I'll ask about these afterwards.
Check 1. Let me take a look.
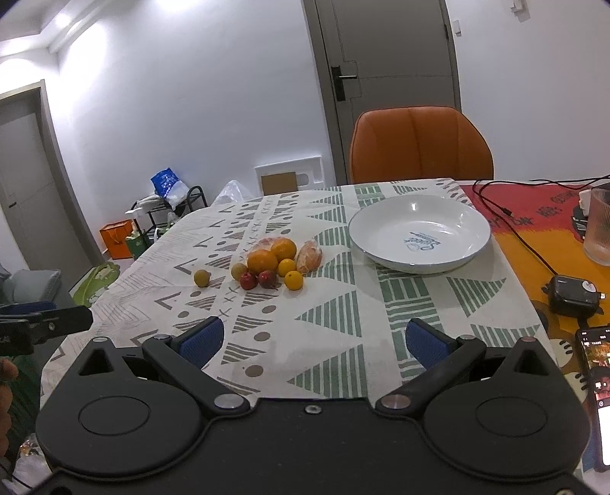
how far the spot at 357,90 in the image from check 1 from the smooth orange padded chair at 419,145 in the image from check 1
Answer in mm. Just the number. 965
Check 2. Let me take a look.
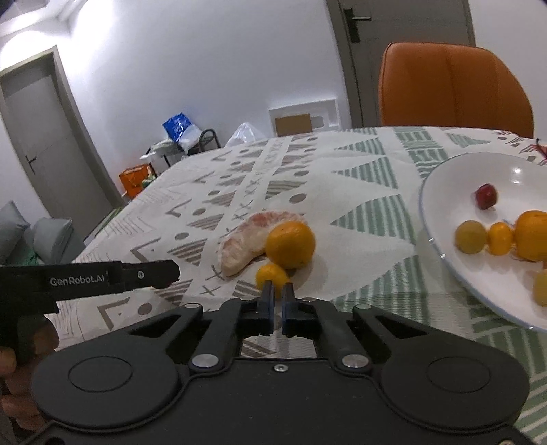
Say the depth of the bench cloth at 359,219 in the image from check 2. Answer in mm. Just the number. 221
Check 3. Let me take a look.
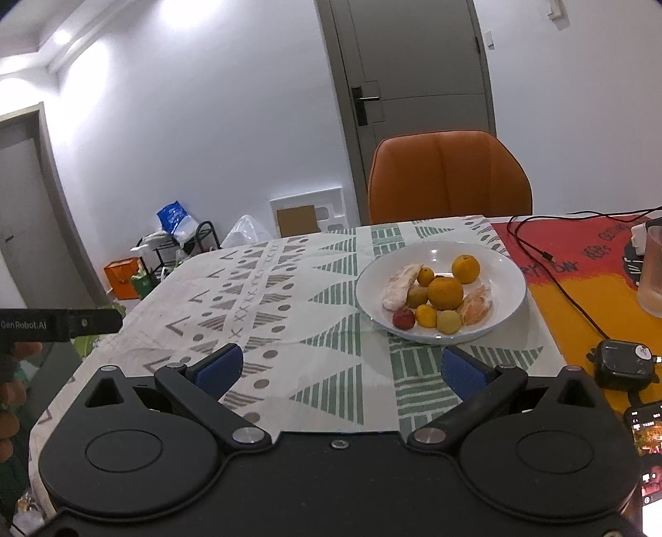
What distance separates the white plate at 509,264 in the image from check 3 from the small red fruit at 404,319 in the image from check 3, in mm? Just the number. 158
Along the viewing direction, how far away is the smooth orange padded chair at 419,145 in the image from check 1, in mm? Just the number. 833
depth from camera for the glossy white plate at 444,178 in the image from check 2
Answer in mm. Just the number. 191
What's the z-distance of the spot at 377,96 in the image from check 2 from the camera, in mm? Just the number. 1339
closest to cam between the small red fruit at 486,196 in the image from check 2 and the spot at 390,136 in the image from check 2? small red fruit at 486,196 in the image from check 2
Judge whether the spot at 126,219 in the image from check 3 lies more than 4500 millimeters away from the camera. no
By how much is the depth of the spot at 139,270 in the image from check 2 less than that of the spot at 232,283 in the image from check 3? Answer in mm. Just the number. 389
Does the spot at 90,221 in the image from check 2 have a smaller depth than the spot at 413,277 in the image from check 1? no
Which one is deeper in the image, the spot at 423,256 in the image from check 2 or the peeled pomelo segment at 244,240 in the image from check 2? peeled pomelo segment at 244,240 in the image from check 2
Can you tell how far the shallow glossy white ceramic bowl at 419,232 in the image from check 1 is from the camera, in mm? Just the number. 422
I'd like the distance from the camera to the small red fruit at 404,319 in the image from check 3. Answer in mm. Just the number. 329
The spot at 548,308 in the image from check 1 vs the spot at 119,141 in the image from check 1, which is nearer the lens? spot at 548,308 in the image from check 1
